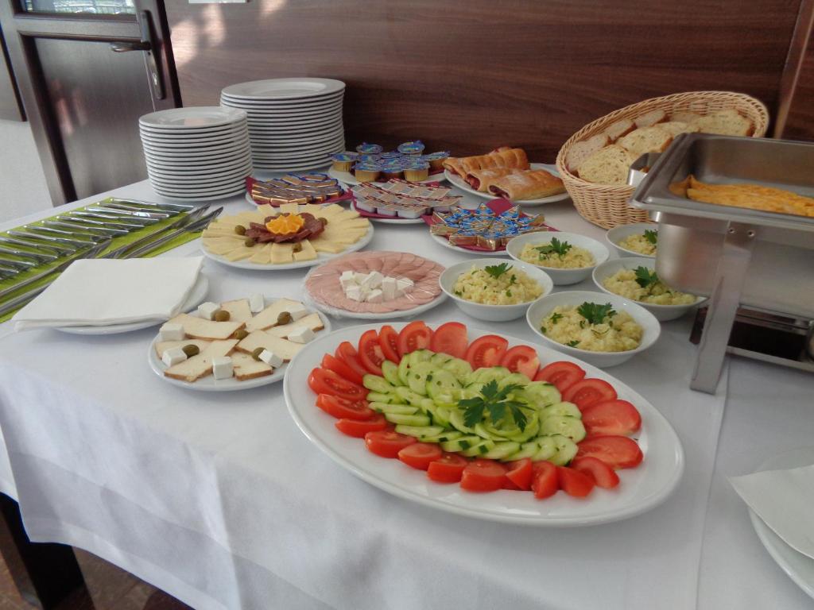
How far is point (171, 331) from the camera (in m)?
0.979
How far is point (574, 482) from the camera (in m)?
0.636
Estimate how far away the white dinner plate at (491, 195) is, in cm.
166.3
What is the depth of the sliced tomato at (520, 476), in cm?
64.5
